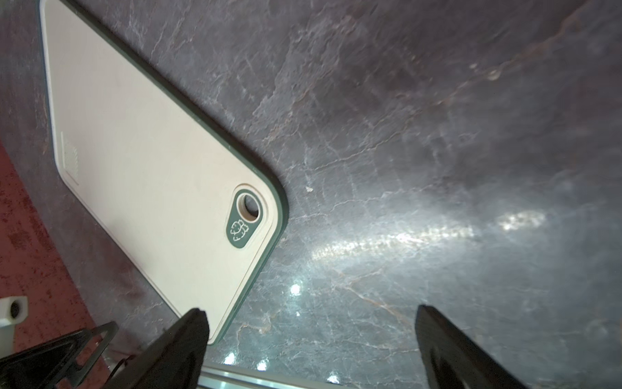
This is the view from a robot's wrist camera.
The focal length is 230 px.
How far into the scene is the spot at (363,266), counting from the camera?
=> It's 18.6 centimeters away.
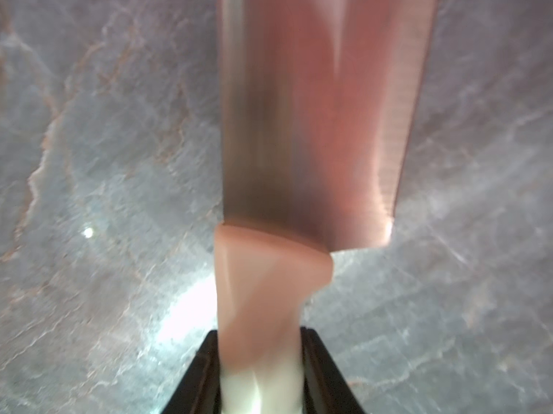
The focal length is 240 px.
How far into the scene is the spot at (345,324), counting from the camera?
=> It's 12.2 centimeters away.
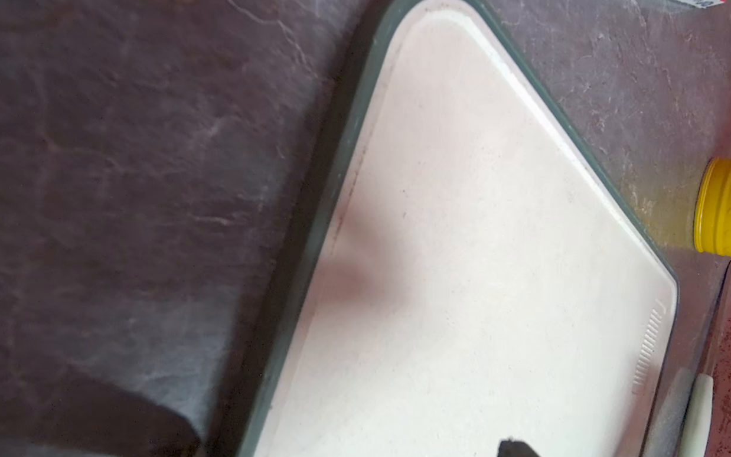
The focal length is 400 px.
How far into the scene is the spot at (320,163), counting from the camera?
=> It's 10.6 centimeters away.
